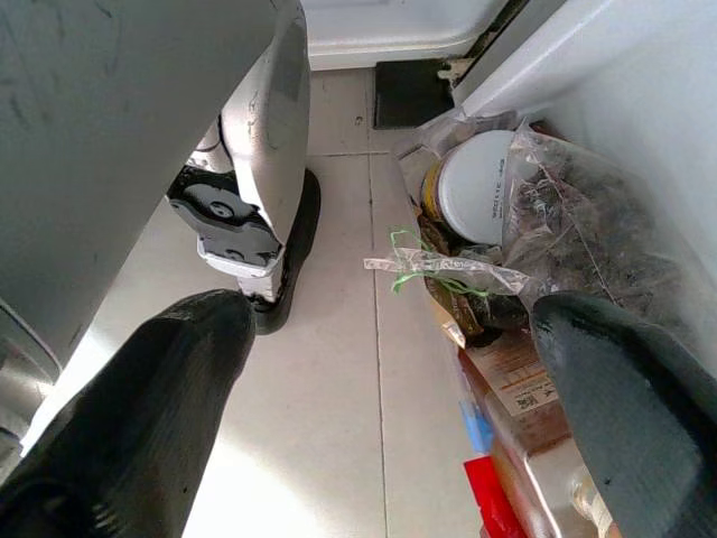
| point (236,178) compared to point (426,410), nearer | Point (236,178). |
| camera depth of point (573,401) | 3.5 inches. |
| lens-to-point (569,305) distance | 3.5 inches. |
